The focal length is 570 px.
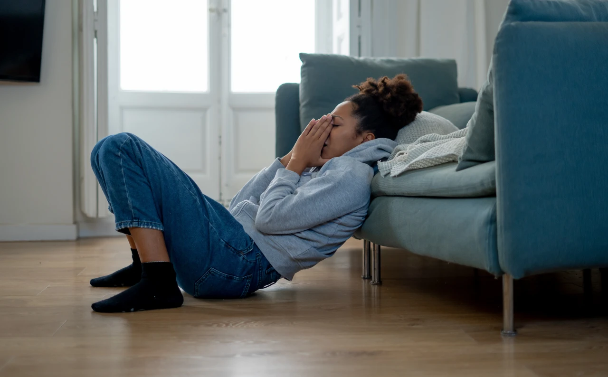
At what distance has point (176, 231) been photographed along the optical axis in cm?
133

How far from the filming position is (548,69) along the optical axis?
3.60ft

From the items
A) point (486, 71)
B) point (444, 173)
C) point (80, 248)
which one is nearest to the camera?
point (444, 173)

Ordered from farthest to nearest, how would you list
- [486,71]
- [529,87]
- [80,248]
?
[486,71] → [80,248] → [529,87]

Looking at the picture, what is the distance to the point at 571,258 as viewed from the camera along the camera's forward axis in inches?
43.7

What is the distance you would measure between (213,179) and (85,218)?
83cm

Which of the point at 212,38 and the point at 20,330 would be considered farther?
the point at 212,38

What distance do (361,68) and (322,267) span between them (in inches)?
33.9

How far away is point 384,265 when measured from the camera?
2205 mm

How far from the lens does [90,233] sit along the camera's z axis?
330 cm

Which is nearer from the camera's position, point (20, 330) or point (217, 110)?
point (20, 330)

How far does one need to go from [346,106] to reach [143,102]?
7.76ft

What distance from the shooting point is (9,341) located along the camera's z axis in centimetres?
111

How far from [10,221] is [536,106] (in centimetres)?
290

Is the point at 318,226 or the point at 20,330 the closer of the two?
the point at 20,330

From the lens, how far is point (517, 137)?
3.53ft

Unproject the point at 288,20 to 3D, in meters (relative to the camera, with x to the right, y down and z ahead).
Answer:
(-0.11, -1.16, 3.91)

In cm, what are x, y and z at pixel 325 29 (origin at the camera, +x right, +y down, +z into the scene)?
(15, -111, 397)

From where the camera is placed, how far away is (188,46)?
371 centimetres

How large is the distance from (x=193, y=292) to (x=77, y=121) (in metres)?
2.11

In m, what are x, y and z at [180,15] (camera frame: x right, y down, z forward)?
(-0.80, -1.12, 3.69)

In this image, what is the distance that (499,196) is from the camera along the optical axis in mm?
1080

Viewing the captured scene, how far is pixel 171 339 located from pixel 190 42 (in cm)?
291
